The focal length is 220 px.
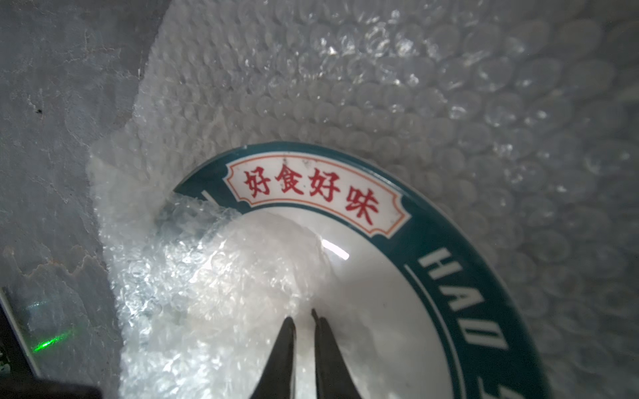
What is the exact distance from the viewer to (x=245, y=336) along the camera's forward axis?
0.10 metres

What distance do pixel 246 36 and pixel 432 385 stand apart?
6.26 inches

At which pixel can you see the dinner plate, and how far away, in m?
(380, 311), 0.085 m

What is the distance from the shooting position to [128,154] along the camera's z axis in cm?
15.2

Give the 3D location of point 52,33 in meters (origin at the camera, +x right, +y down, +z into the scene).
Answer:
(-0.214, -0.130, 0.186)

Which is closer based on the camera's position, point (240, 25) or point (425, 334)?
point (425, 334)

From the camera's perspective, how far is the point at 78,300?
0.20 m

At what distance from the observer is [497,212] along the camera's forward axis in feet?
0.25

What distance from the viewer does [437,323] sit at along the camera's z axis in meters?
0.08

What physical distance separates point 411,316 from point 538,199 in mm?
55

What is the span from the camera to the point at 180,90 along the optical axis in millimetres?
128

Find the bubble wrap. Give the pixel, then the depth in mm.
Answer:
(380, 86), 87 mm

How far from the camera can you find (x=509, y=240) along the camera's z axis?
7.5cm

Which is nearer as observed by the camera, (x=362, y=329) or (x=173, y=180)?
(x=362, y=329)

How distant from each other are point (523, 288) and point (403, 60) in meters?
0.09

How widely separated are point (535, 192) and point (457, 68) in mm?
46

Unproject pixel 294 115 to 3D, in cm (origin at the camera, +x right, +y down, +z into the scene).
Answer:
(-0.7, -3.6, 10.2)

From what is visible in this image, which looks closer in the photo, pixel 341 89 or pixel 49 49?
pixel 341 89

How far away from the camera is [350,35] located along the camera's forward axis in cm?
9.0
